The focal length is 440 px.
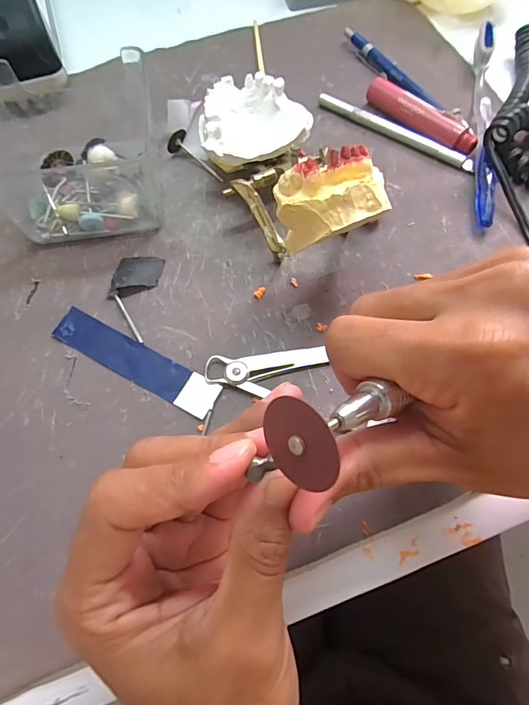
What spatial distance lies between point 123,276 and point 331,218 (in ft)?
0.42

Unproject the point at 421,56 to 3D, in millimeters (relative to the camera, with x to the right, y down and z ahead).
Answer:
(128, -240, 354)

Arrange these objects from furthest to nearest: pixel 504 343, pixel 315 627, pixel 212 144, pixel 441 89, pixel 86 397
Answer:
pixel 315 627
pixel 441 89
pixel 212 144
pixel 86 397
pixel 504 343

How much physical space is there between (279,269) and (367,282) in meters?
0.05

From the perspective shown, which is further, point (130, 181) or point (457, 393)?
point (130, 181)

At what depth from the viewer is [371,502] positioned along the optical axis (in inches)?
8.43

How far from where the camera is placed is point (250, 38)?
1.181 feet

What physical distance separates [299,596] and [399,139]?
296mm

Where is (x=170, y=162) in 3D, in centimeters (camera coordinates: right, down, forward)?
(-6.6, -13.3, 30.6)

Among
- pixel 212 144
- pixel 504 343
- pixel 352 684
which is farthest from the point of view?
pixel 352 684

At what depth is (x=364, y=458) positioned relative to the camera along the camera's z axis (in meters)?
0.13

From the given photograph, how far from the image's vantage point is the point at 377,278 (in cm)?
26.6

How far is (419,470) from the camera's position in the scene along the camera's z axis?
140 mm

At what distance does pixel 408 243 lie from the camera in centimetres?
27.7

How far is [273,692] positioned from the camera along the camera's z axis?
0.432ft

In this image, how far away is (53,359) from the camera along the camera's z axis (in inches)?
9.67

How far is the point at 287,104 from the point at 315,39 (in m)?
0.13

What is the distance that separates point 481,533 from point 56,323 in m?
0.25

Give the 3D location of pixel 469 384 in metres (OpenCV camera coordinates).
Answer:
(0.056, 0.009, 0.120)

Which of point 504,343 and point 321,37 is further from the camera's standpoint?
point 321,37

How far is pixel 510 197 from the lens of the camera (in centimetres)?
28.2

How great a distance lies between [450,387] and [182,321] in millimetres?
169

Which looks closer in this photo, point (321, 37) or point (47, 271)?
point (47, 271)
